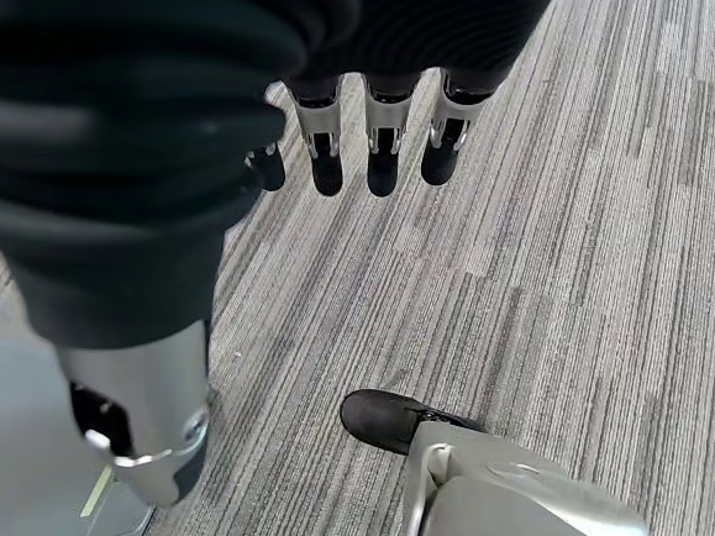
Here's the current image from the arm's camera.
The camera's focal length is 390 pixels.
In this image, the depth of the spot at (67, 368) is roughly 61mm.
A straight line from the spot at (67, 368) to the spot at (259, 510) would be 503mm long.
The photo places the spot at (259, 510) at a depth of 470mm.
